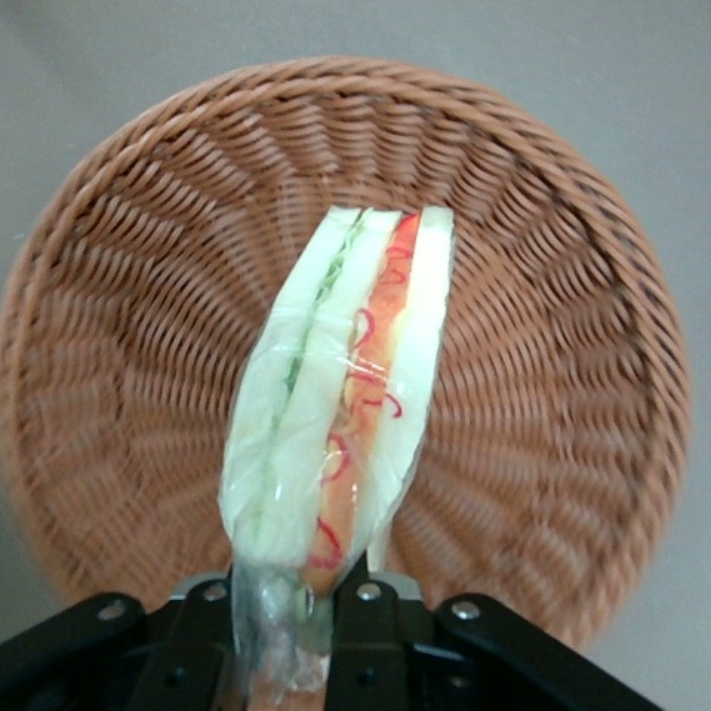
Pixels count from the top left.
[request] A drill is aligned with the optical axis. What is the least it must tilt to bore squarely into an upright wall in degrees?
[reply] About 82 deg
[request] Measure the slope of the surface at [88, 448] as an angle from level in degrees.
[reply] About 52 deg
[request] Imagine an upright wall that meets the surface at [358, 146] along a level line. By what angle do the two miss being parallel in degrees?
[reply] About 30 deg
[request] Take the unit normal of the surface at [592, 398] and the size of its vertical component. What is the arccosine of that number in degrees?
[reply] About 61 deg
